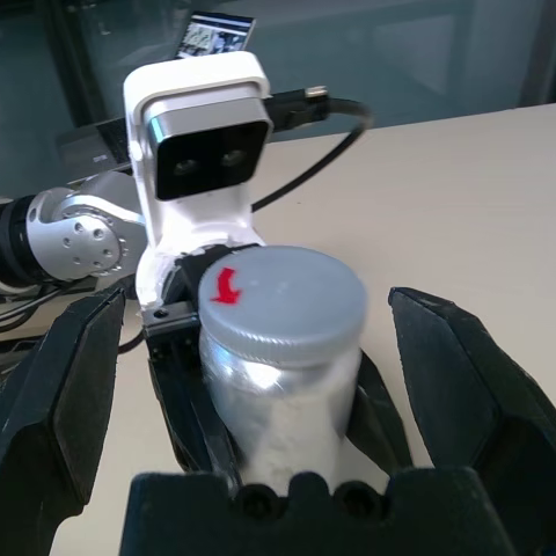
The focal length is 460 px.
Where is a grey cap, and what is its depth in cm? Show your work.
Pixel: (283, 306)
Edge pixels: (199, 305), (365, 305)
Apparent size = 365 - 199 = 166 px
Real size ≈ 4.7 cm
Distance from the camera = focal length · real size / apparent size = 460 · 4.7 / 166 = 13.0 cm
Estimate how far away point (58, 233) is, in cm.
27.0
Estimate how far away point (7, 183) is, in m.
1.27
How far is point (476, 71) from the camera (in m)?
1.17
